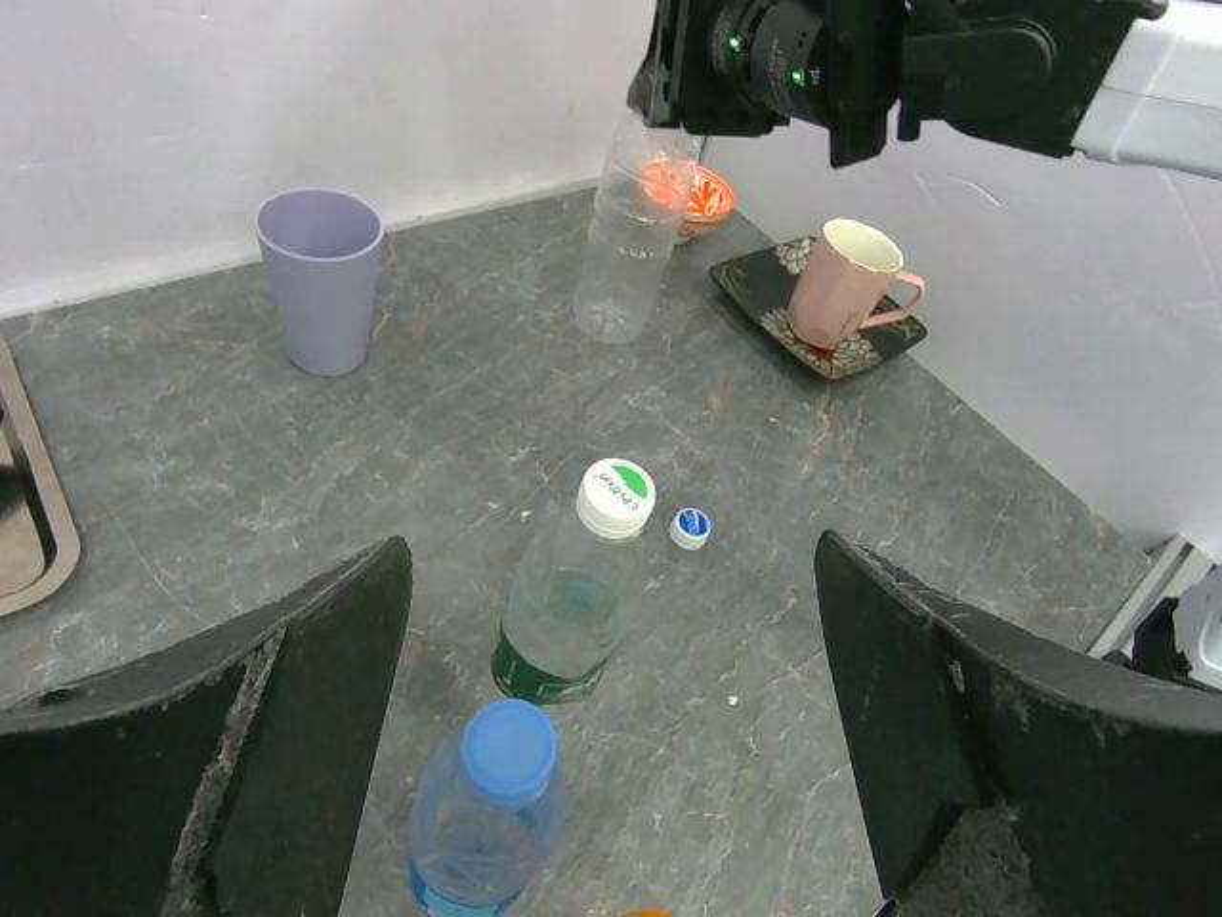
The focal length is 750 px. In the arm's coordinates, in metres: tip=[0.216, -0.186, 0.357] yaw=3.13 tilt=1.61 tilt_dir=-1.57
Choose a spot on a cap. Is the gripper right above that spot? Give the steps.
Cap: pixel (510, 746)
Where the gripper would land: (527, 772)
Error right in the picture: about -0.007 m
Error up in the picture: about 0.008 m
Picture right, in the arm's axes = (cos(yaw), sin(yaw)) = (cos(3.13), sin(3.13)) = (-1.000, 0.012)
Picture up, in the arm's axes = (-sin(yaw), cos(yaw)) = (-0.012, -1.000)
Move = error right * picture right + error up * picture up = -0.007 * (-1.000, 0.012) + 0.008 * (-0.012, -1.000) = (0.007, -0.008) m
Target = tip + move = (0.216, -0.186) + (0.007, -0.008) = (0.223, -0.194) m
Distance to move = sqrt(0.007^2 + (-0.008)^2) = 0.011 m
Lined up (within 0.02 m)? 0.011 < 0.02, so yes
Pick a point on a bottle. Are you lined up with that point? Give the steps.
Bottle: pixel (562, 621)
Where the gripper would land: (527, 772)
Error right in the picture: about 0.018 m
Error up in the picture: about 0.096 m
Picture right, in the arm's axes = (cos(yaw), sin(yaw)) = (cos(3.13), sin(3.13)) = (-1.000, 0.012)
Picture up, in the arm's axes = (-sin(yaw), cos(yaw)) = (-0.012, -1.000)
Move = error right * picture right + error up * picture up = 0.018 * (-1.000, 0.012) + 0.096 * (-0.012, -1.000) = (-0.019, -0.096) m
Target = tip + move = (0.216, -0.186) + (-0.019, -0.096) = (0.197, -0.282) m
Distance to move = sqrt((-0.019)^2 + (-0.096)^2) = 0.098 m
Lined up (within 0.02 m)? 0.098 >= 0.02, so no
